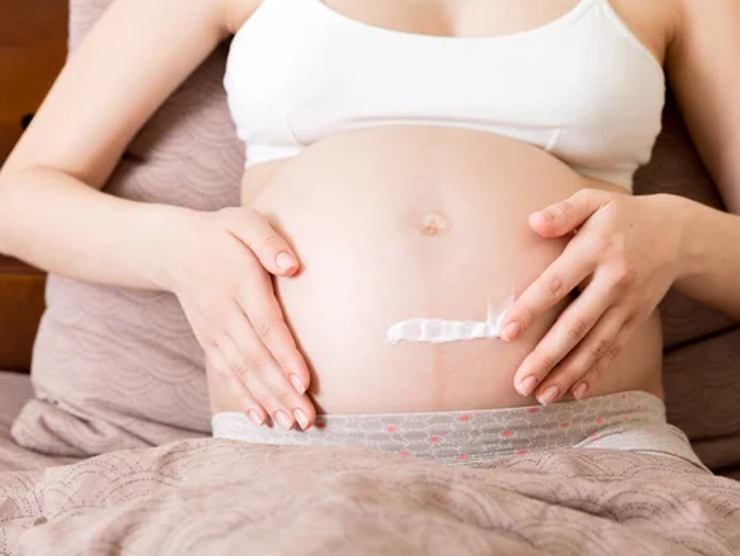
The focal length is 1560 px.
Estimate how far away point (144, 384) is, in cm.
140.5
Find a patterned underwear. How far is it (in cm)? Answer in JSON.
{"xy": [488, 431], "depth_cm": 120.0}
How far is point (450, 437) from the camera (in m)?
1.195
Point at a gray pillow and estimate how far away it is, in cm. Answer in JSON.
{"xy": [736, 360], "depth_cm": 145.5}
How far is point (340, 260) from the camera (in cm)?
122.1
